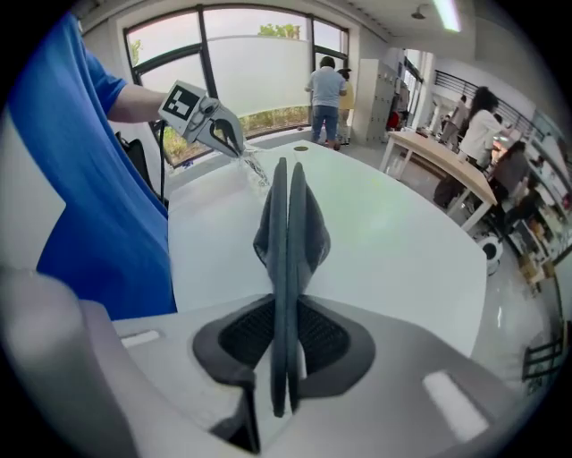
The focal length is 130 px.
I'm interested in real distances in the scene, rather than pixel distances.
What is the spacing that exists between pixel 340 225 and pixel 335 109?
7.714ft

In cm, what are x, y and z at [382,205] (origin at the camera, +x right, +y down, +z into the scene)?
(22.3, -5.3, 27.5)

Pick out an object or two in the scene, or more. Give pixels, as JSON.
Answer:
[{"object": "window", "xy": [259, 76]}]

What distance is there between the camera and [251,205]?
0.297 m

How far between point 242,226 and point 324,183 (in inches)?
9.05

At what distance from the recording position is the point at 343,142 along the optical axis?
2430mm

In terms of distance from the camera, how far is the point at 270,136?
2.009 meters

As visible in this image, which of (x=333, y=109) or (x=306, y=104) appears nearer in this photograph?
(x=333, y=109)

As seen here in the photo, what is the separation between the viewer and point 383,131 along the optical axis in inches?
99.83

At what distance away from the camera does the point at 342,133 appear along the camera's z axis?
2.336 meters

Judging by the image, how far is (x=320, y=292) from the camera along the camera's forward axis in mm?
175

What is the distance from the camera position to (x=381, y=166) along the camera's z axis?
1.073 meters

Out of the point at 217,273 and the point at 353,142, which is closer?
the point at 217,273

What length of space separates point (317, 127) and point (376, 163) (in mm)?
1226

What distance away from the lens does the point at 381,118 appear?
7.116 ft

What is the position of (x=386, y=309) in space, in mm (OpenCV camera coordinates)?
(141, 115, 147)

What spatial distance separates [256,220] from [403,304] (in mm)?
293

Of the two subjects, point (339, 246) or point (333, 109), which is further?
point (333, 109)
